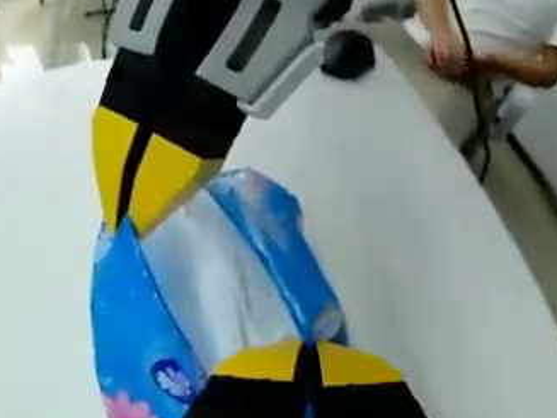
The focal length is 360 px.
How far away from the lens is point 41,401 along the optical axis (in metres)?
0.178

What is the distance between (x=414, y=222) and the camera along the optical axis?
0.287 meters

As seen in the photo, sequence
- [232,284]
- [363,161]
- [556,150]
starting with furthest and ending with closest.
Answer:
[556,150] > [363,161] > [232,284]

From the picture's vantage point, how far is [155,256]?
0.129m

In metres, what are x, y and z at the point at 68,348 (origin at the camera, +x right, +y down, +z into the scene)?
(-0.144, 0.098, 0.205)

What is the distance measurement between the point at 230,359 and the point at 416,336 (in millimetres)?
178

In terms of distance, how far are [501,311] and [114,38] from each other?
0.304 m

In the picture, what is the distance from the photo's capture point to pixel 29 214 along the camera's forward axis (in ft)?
0.864

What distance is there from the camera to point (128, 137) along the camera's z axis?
0.382ft

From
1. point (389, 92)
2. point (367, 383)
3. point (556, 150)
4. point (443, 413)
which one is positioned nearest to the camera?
point (367, 383)

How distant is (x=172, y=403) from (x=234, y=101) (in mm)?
113

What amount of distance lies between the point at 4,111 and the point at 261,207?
0.406m

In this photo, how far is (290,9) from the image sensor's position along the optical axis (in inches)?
3.90

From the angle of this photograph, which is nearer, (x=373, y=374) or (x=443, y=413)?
(x=373, y=374)

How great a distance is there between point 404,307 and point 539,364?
0.127m

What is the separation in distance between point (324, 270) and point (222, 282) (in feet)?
0.455

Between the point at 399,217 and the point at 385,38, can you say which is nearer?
the point at 399,217

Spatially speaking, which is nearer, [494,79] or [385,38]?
[494,79]

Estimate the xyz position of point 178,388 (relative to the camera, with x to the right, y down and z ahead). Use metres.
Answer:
(-0.039, 0.068, 0.121)

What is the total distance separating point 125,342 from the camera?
0.414ft

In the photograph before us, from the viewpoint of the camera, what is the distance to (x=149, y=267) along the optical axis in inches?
4.95

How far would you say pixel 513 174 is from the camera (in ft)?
4.691

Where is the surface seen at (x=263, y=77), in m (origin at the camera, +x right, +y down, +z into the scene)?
(-0.005, -0.040, 0.106)
